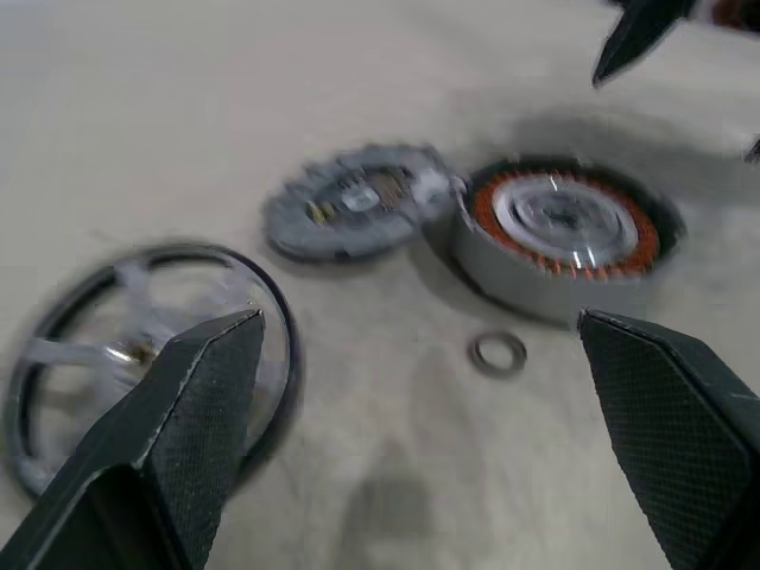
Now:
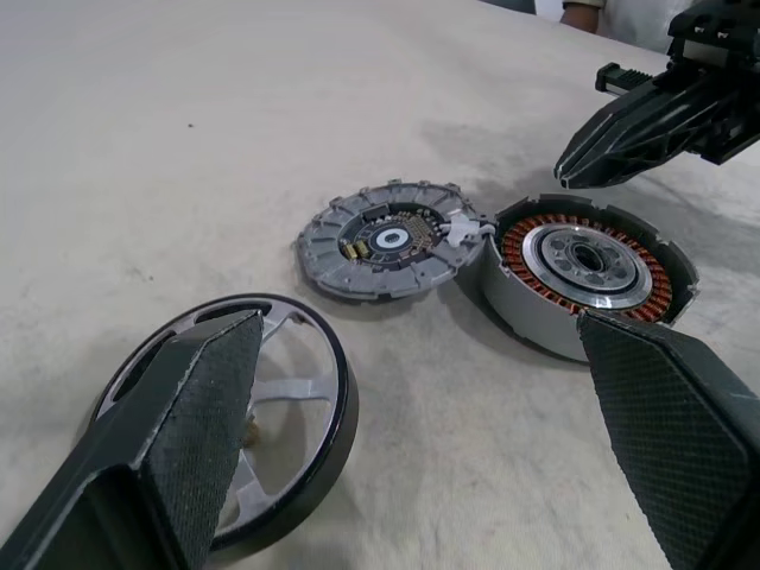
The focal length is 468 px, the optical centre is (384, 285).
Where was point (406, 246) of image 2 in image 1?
[375, 207]
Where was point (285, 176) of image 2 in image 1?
[264, 145]
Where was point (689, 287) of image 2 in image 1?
[678, 240]
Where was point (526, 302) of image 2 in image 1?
[492, 257]
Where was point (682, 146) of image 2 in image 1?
moved
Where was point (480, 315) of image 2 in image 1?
[449, 275]
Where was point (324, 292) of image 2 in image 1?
[284, 253]
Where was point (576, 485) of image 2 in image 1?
[534, 448]
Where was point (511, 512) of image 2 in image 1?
[458, 474]
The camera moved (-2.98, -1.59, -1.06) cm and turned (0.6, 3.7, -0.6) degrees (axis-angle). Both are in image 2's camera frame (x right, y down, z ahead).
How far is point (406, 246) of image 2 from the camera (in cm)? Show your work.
In image 1: (375, 207)
Lens distortion: small
Without the rotation = (375, 207) rotated by (-0.6, -3.7, 0.6) degrees = (346, 212)
Shift in x = 346 - 406 = -60 px
Pixels from centre = 346 - 384 = -38 px
Depth = (focal length * move right - pixels from centre * move ahead) / shift = (468 * (-2.98) - (-38) * (-1.06)) / (-60) = (-1394.64 - 40.28) / (-60) = -1434.92 / (-60) = 23.9 cm
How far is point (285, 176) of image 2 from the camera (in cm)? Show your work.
In image 1: (264, 145)
Lens distortion: small
Without the rotation = (264, 145) rotated by (-0.6, -3.7, 0.6) degrees = (233, 146)
Shift in x = 233 - 285 = -52 px
Pixels from centre = 233 - 384 = -151 px
Depth = (focal length * move right - pixels from centre * move ahead) / shift = (468 * (-2.98) - (-151) * (-1.06)) / (-52) = (-1394.64 - 160.06) / (-52) = -1554.7 / (-52) = 29.9 cm
